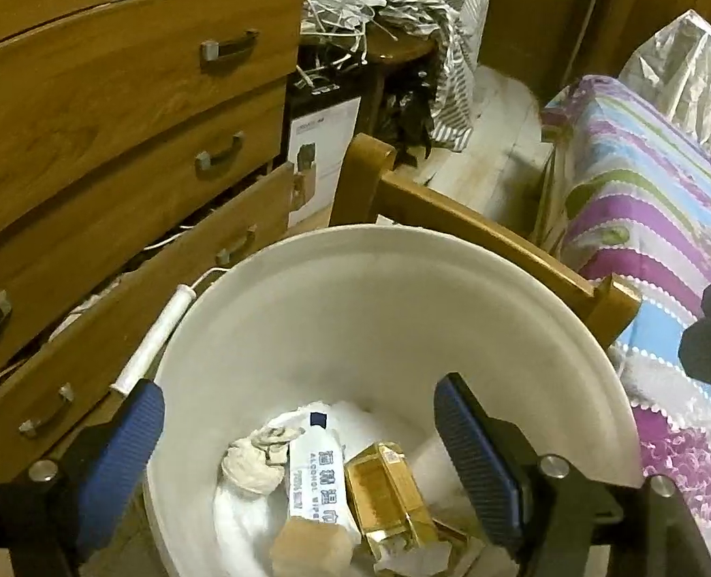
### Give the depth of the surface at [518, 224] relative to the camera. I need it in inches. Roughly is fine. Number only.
49

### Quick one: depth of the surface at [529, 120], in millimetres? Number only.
1864

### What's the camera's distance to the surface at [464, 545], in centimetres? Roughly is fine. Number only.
26

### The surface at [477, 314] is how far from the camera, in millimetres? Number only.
261

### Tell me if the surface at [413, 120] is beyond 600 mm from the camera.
Yes.

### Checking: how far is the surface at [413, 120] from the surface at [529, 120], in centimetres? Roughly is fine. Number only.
114

